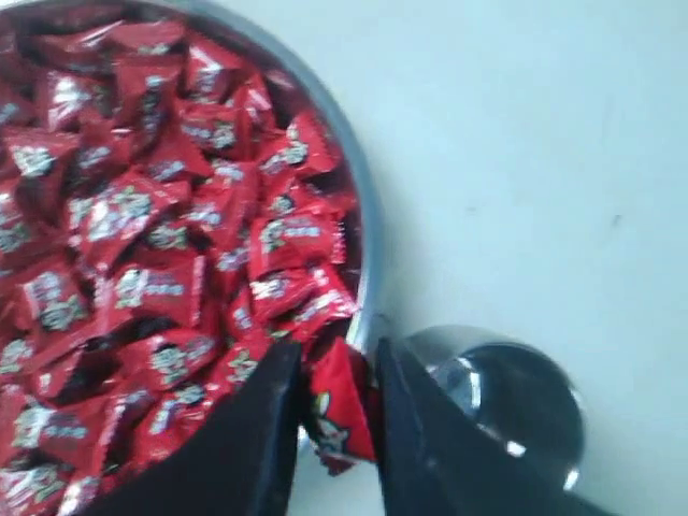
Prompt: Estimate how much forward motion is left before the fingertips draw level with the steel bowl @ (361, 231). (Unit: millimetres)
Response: 116 millimetres

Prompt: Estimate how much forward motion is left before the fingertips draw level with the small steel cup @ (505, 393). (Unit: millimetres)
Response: 88 millimetres

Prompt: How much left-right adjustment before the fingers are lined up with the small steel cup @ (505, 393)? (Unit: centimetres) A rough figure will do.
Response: 7 centimetres right

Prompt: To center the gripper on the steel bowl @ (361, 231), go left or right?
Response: right

